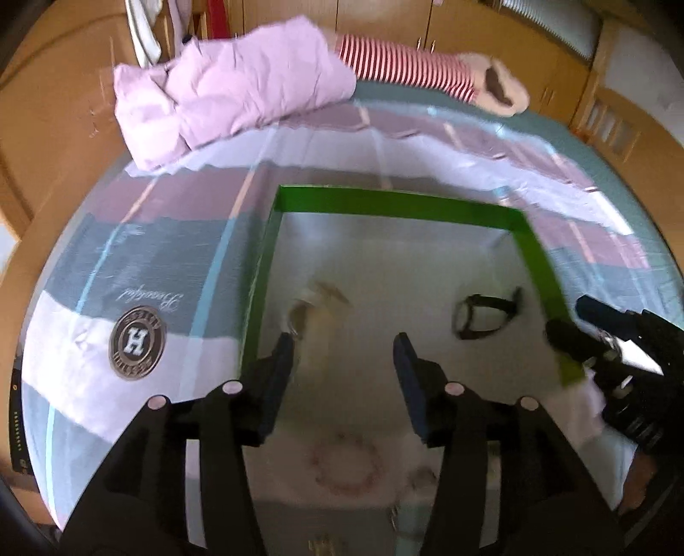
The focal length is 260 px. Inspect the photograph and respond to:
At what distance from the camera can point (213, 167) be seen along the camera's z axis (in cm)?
36.7

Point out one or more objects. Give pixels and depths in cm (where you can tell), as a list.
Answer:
- striped plush [411, 71]: 70.0 cm
- pink beaded bracelet [344, 466]
- pink quilt [227, 90]: 37.7 cm
- round metal badge [137, 342]: 20.1 cm
- cream watch [314, 308]
- green-rimmed box [398, 204]: 25.1 cm

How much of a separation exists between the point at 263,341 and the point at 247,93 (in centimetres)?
45.3

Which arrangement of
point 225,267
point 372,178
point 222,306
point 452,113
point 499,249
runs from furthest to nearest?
point 452,113 > point 372,178 > point 499,249 > point 225,267 > point 222,306

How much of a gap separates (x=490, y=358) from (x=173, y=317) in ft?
1.049

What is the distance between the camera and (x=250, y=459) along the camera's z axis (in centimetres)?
15.9

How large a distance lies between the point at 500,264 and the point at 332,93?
50.0 cm

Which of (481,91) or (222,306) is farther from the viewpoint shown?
(481,91)

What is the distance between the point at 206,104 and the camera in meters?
0.354

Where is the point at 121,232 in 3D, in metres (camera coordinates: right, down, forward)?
(-0.321, -0.057, 0.280)

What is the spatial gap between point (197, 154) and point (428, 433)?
50.4cm

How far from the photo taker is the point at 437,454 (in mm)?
170

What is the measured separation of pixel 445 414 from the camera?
0.068m

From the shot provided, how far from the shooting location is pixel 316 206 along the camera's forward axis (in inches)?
9.97

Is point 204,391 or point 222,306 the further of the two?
point 222,306

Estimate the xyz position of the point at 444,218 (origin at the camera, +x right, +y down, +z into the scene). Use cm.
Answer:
(11.0, -5.6, 26.3)

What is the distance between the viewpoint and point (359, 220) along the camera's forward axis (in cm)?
26.7

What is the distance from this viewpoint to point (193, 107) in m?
0.343
